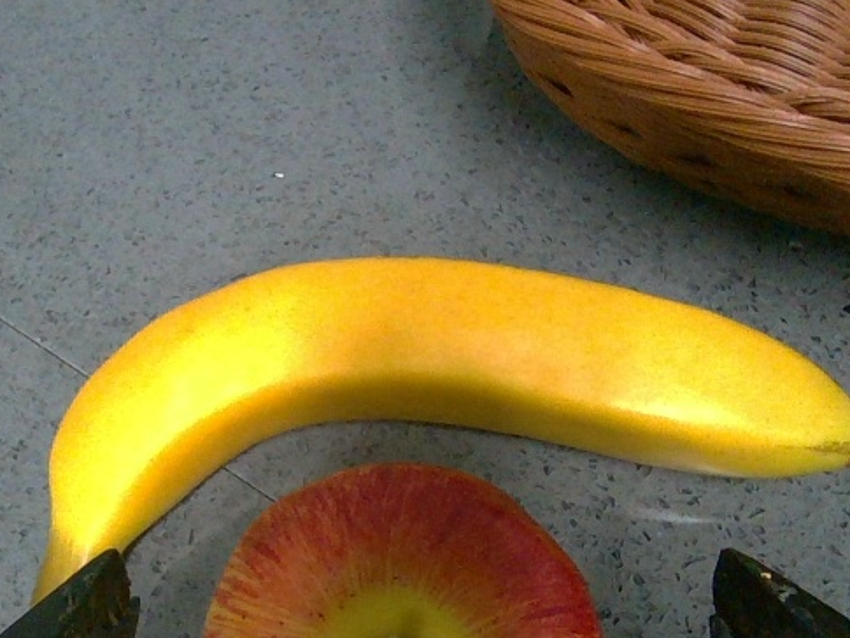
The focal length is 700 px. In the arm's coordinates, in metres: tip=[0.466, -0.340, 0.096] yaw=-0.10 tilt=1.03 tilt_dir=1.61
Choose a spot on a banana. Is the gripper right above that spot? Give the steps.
Banana: at (453, 358)
Spot straight below the gripper: (410, 570)
Gap right in the picture ≈ 0.009 m
Gap up in the picture ≈ 0.055 m
Picture right, in the arm's axes = (cos(yaw), sin(yaw)) = (cos(-0.10), sin(-0.10)) = (0.995, -0.100)
Picture up, in the arm's axes = (-sin(yaw), cos(yaw)) = (0.100, 0.995)
Move = gap right · picture right + gap up · picture up = 0.009 · (0.995, -0.100) + 0.055 · (0.100, 0.995) = (0.014, 0.054) m
New position = tip + move = (0.466, -0.340) + (0.014, 0.054) = (0.480, -0.286) m
Distance to move = √(0.014² + 0.054²) = 0.056 m
Lined up (within 0.02 m)? 0.056 ≥ 0.02, so no
